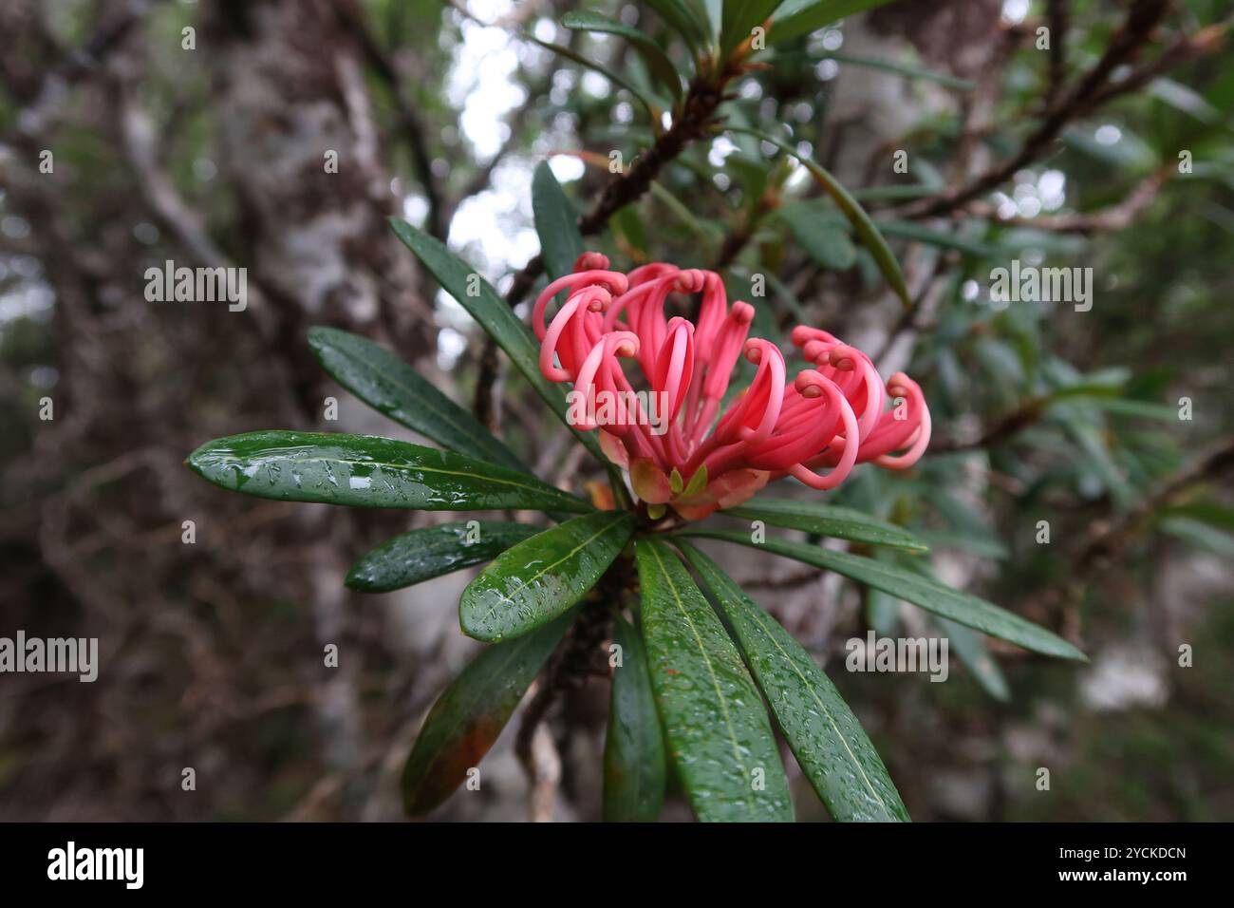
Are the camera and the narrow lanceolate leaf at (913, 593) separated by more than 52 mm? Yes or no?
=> Yes.
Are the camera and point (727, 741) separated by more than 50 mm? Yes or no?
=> Yes.
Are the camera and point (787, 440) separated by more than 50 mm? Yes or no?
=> Yes.
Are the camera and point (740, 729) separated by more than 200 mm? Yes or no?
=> No.
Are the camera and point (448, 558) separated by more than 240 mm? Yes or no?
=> No.
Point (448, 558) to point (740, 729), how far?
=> It comes to 5.3 cm.
